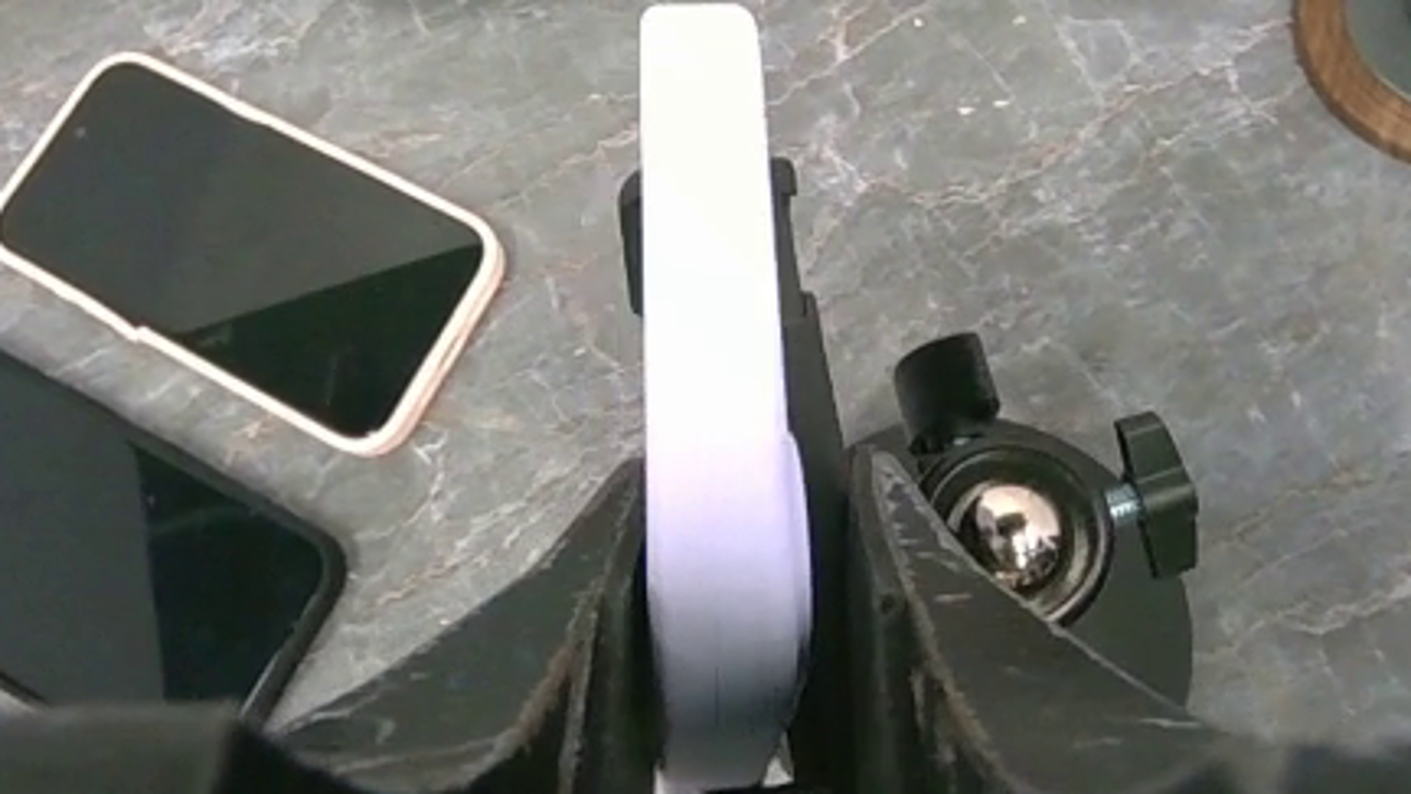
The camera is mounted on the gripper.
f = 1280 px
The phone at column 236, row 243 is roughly 75 mm across.
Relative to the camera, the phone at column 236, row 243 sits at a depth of 370 mm.
